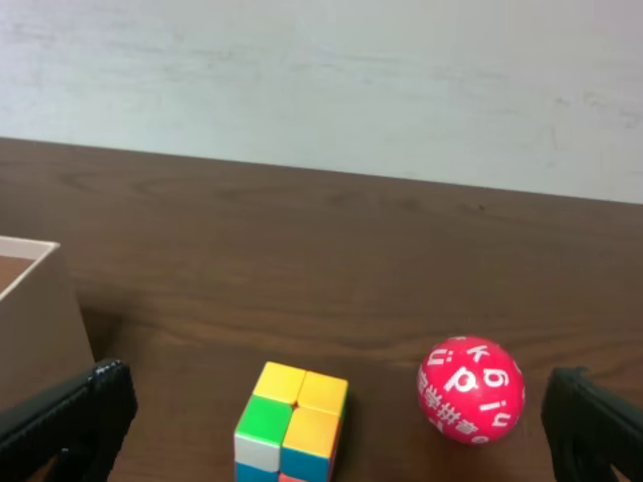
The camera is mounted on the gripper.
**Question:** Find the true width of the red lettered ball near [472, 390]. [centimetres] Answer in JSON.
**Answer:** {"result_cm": 6}

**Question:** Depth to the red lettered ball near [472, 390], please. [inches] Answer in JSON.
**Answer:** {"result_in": 9}

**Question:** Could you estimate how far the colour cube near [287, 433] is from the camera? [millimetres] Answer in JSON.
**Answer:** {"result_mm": 212}

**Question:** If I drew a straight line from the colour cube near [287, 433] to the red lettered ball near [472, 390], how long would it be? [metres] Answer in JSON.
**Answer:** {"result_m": 0.10}

